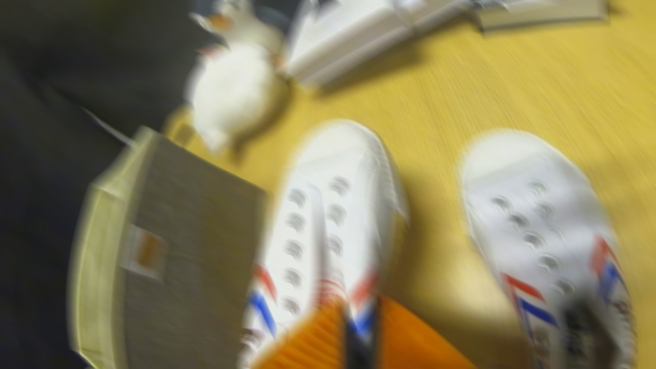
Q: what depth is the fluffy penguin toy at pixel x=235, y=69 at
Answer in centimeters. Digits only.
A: 39.2
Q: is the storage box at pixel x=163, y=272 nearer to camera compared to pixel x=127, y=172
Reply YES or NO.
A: YES
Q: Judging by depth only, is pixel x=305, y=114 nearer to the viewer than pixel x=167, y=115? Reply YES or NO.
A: YES
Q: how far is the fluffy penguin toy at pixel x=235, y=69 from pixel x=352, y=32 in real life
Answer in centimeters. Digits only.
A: 18.9
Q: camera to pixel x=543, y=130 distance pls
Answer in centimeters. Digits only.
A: 21.1
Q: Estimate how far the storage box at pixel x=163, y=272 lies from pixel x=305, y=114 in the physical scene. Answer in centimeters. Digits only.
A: 28.8
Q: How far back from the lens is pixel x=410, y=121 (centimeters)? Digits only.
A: 29.8
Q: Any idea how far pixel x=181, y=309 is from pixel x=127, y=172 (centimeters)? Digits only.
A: 18.6
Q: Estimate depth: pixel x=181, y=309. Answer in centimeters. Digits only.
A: 21.0
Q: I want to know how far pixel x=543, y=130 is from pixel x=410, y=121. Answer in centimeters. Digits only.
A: 13.2
